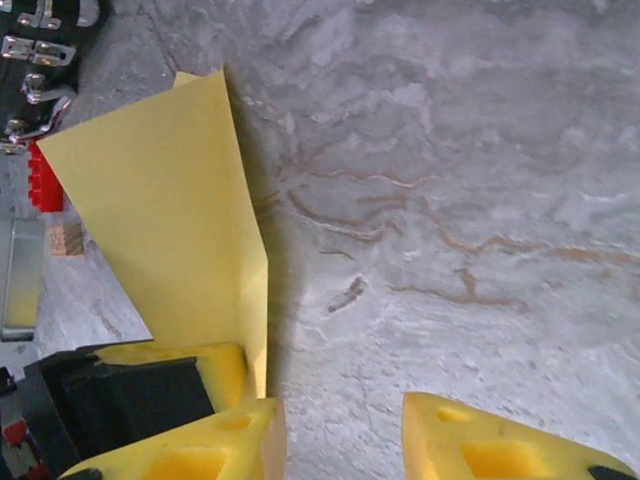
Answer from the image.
camera depth of the spot at pixel [80, 288] ... 45.4cm.
estimated depth of the spot at pixel [419, 336] ... 15.1cm.
the spot at pixel [74, 46] distance from viewpoint ... 33.3cm.
viewer distance to the spot at pixel [554, 315] ... 11.7cm.
lens-to-spot at pixel [624, 62] distance ... 9.9cm.
sensor-to-spot at pixel [41, 178] distance ... 44.7cm.
